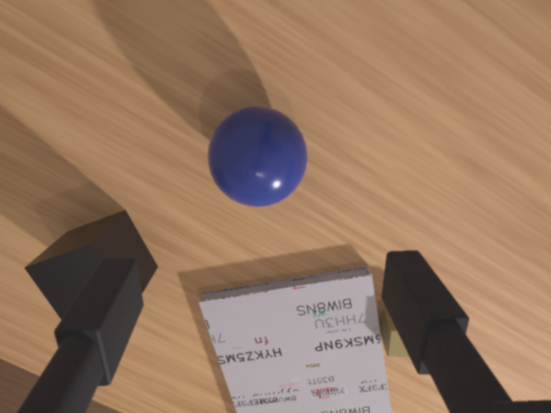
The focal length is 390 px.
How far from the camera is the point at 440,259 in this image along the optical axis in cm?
28.9

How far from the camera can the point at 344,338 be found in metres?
0.306

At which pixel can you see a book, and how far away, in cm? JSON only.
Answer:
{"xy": [302, 349], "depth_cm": 31.2}

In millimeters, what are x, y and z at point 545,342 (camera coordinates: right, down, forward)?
(215, 108, 314)

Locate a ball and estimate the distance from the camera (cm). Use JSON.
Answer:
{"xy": [258, 156], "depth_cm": 20.3}

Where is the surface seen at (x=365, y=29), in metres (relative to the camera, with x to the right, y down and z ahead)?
(0.054, -0.105, 0.231)

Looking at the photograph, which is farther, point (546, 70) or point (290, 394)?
point (290, 394)

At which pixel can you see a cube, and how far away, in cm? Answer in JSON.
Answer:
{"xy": [84, 257], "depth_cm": 23.9}

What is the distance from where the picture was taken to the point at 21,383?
1542 mm

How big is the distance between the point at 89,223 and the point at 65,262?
5.2 centimetres

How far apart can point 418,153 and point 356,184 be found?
1.78 inches

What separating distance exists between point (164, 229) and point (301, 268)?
0.350ft

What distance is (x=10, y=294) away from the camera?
1.038 ft

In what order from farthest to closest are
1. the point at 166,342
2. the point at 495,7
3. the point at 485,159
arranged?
the point at 166,342 → the point at 485,159 → the point at 495,7

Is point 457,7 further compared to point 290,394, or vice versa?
point 290,394

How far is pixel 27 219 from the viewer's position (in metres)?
0.289

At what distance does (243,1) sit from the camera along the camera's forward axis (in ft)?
0.746

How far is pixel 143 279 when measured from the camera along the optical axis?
0.276 meters

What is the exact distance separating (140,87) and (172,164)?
5.3 centimetres

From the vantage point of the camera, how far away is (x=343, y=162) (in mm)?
263
